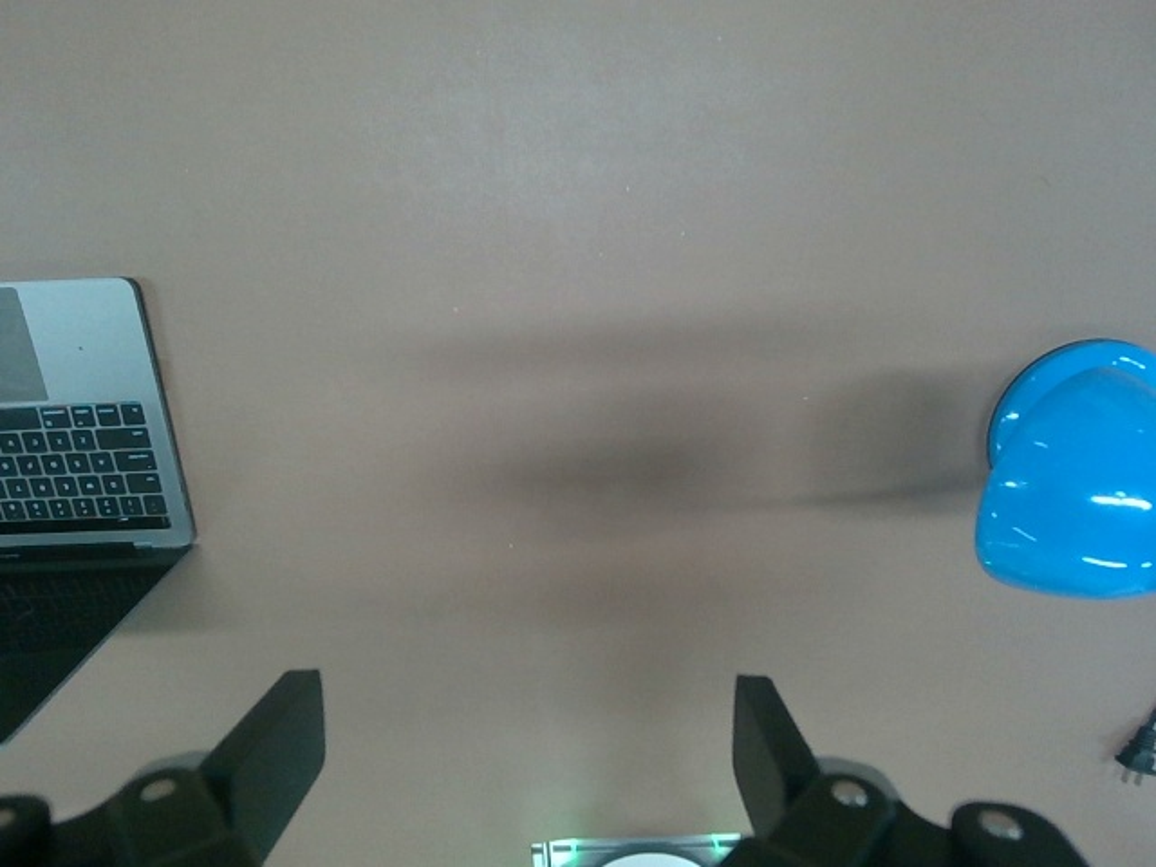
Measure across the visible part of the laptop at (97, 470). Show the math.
Real span ≈ 25.3 cm
Endpoints: (97, 279), (97, 647)
Span in the image = 647 - 279 = 368 px
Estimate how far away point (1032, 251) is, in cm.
48.8
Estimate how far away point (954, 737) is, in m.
0.614
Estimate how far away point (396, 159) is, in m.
0.472
